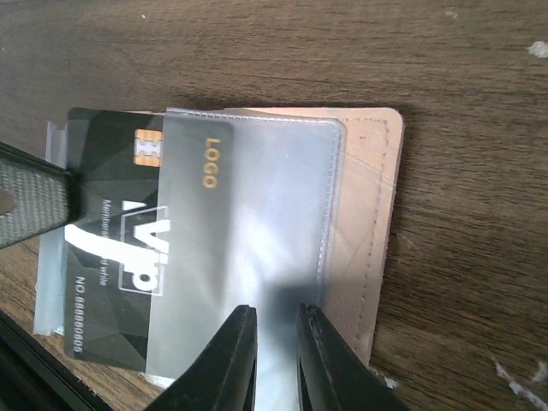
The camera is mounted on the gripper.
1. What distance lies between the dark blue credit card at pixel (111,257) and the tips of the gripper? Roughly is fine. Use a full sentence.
Right now, the dark blue credit card at pixel (111,257) is 2 inches from the gripper tips.
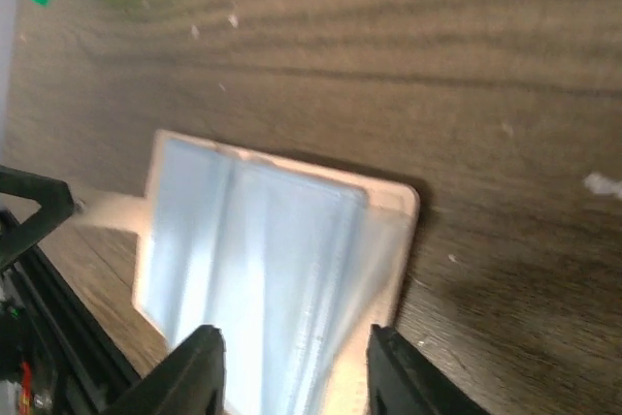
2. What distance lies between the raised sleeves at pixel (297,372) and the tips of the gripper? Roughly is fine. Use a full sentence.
Right now, the raised sleeves at pixel (297,372) is 2 inches from the gripper tips.
